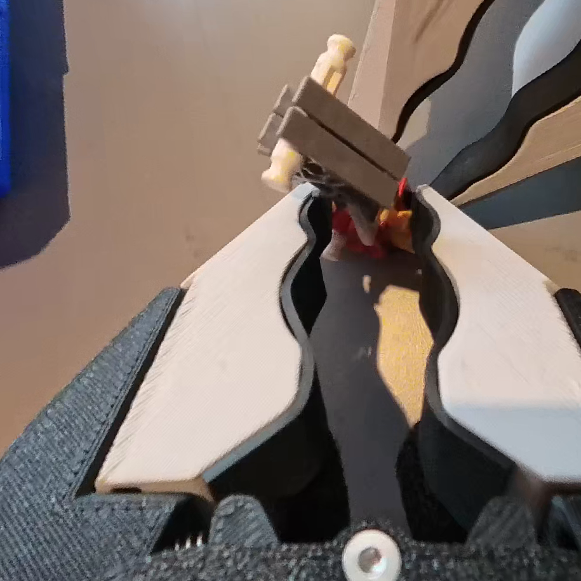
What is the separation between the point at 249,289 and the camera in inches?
3.79

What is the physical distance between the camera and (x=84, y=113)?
0.680 ft

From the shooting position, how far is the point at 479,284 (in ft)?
0.293

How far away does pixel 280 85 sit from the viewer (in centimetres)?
18.4

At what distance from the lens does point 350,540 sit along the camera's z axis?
0.192 ft

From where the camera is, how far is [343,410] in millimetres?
152

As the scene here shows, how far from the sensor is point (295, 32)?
18.8 centimetres

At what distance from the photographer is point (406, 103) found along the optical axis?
4.48 inches
